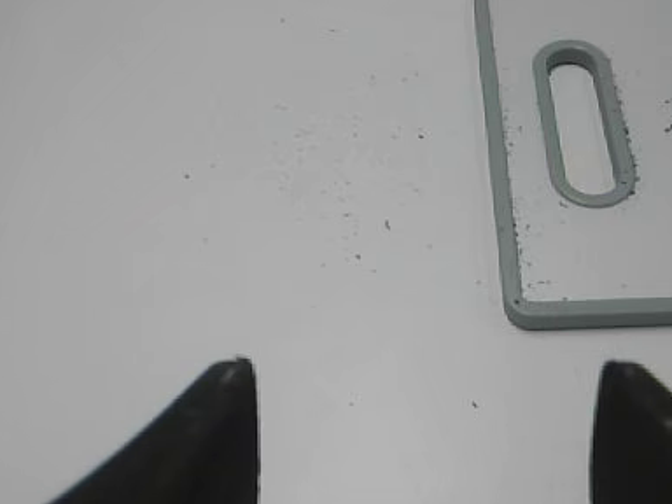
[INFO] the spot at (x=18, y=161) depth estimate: 454 mm
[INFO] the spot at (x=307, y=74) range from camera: 466 mm
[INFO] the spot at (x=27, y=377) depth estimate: 383 mm
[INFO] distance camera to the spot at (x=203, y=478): 97 mm
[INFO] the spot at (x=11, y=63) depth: 497 mm
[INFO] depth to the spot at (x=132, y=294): 400 mm
